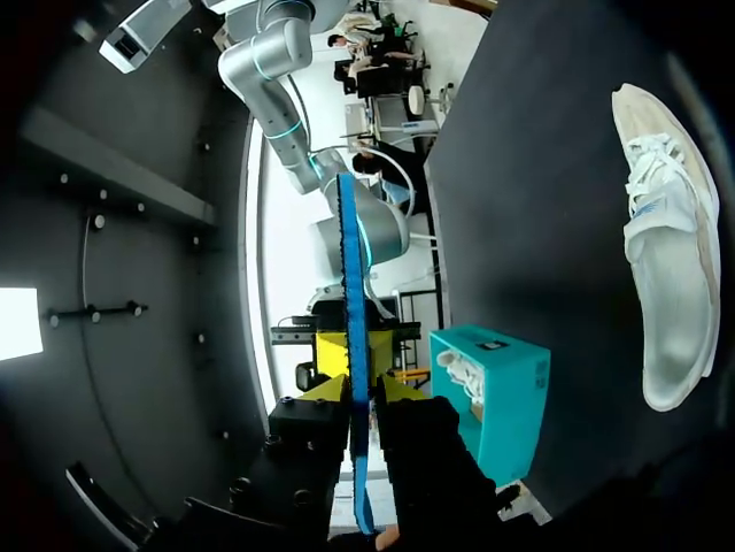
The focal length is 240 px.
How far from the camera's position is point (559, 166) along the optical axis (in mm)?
246

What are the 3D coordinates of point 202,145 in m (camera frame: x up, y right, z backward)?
(2.044, -2.439, -2.605)

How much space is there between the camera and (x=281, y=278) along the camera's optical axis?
10.503 ft

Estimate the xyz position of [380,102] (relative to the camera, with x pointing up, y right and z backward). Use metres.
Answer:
(2.895, 0.248, -3.155)

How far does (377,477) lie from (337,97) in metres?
5.803

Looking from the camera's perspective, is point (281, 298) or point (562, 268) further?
point (281, 298)

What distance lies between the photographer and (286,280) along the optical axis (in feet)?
10.490

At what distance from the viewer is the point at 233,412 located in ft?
9.171

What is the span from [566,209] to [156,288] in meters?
3.040

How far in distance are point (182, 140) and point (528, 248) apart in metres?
3.627

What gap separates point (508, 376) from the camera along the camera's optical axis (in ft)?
1.025

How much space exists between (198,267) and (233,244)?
613 millimetres

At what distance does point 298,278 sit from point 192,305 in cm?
151.2

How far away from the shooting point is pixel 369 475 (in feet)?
7.945

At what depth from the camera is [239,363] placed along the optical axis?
285.9 centimetres

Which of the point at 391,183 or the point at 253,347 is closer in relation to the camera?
the point at 391,183

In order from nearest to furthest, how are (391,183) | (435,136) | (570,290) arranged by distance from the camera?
(570,290) < (391,183) < (435,136)

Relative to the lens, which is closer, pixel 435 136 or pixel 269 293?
pixel 435 136

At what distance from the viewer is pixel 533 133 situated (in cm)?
28.1

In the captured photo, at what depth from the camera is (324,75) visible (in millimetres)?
3259

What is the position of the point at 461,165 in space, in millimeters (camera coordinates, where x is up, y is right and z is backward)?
(338, 277, -607)

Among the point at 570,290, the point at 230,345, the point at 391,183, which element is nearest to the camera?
the point at 570,290

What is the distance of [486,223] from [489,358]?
334 millimetres
